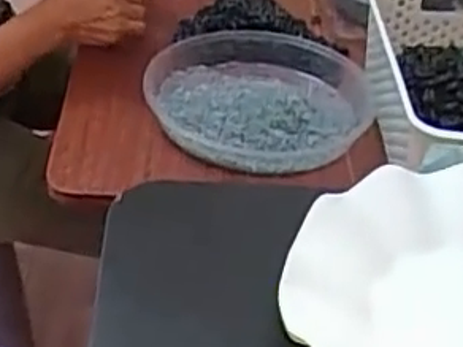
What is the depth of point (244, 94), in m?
0.921
